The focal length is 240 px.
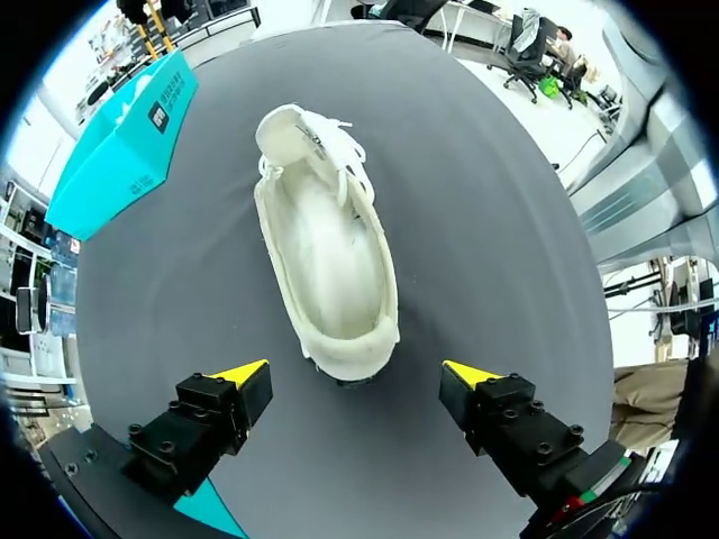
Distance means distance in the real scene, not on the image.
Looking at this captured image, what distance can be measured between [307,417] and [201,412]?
17.1 centimetres

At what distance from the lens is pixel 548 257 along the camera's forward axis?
9.72 inches

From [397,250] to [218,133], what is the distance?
0.342 meters

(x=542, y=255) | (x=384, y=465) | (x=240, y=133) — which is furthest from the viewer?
(x=240, y=133)

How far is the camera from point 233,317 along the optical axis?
221 mm

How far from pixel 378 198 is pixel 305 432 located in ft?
0.862

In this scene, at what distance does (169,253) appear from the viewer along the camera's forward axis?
0.774 ft

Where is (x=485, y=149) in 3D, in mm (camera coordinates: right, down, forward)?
(196, -191, 287)

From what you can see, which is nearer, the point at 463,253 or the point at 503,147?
the point at 463,253

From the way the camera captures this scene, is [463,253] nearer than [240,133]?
Yes

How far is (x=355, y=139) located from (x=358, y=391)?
0.983 feet

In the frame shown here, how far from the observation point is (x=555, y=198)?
0.897ft

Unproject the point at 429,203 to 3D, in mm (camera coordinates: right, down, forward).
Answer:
(84, -83, 258)

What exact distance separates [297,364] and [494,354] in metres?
0.207

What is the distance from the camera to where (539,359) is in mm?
214

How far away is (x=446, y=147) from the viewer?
0.283 meters

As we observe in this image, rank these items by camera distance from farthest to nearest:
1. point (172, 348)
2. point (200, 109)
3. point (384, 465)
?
point (200, 109)
point (172, 348)
point (384, 465)

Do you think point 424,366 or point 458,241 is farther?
point 458,241

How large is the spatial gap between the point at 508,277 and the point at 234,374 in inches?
10.97

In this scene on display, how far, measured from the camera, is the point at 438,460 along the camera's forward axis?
18.7 centimetres

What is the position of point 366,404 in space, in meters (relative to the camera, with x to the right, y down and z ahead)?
(0.009, 0.124, 0.204)

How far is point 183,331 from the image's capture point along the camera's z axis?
0.214m

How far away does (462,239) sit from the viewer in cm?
24.8
